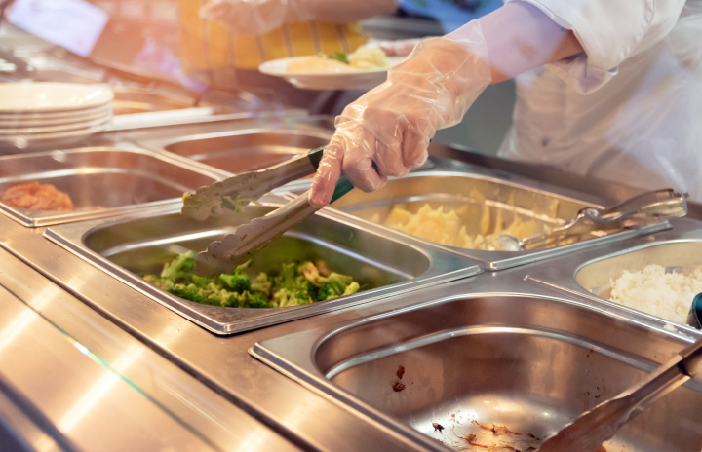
Input: Compare the depth of the gastronorm food pan at (294, 244) and the plastic glove at (404, 112). Which is farther?
Output: the gastronorm food pan
Input: Depth reading at the metal tongs at (605, 220)?
Output: 933 millimetres
